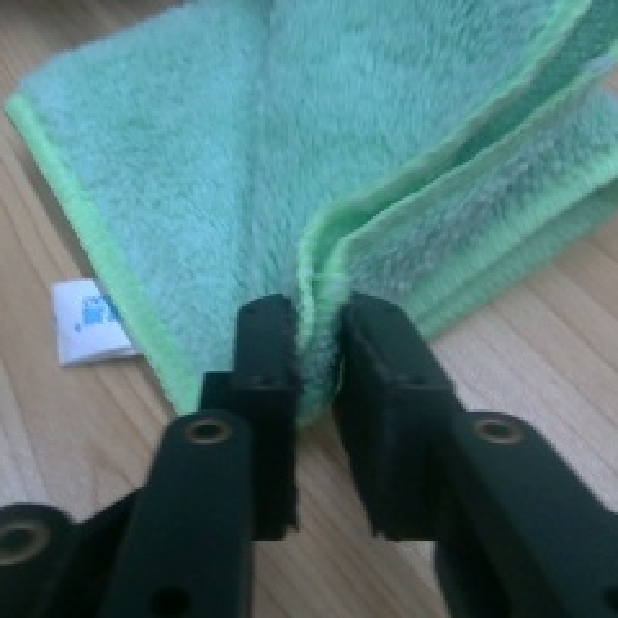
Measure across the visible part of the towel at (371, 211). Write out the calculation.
Actual size ≈ 12.5 cm
Edge pixels: (65, 211), (611, 211)
Size in pixels = 611 − 65 = 546 px
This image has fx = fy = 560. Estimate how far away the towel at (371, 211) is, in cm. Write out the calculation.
Distance = focal length × actual size ÷ size in pixels = 560 × 12.5 ÷ 546 = 12.8 cm
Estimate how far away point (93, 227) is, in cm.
13.3
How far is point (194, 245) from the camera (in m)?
0.125
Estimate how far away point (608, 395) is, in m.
0.114
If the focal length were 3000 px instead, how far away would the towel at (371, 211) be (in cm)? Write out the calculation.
Distance = focal length × actual size ÷ size in pixels = 3000 × 12.5 ÷ 546 = 68.7 cm
